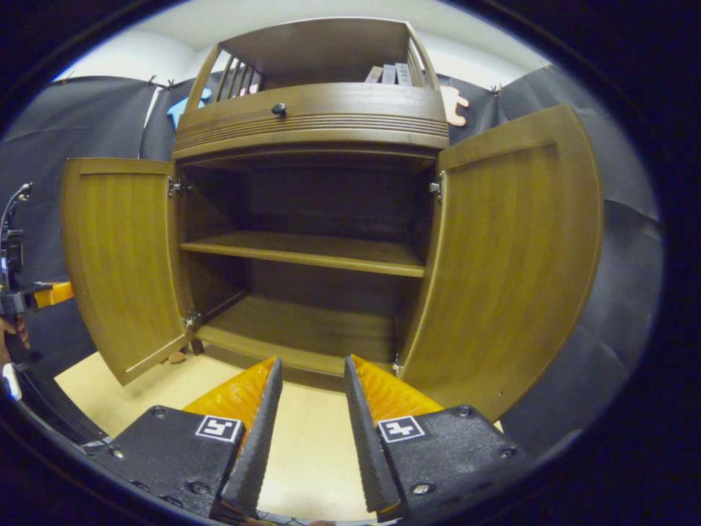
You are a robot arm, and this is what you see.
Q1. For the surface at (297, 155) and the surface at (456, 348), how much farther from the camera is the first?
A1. 4.8 inches.

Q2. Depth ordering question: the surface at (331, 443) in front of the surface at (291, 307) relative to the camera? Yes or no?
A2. Yes.

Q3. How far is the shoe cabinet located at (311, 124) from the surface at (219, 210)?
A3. 14.8 inches.

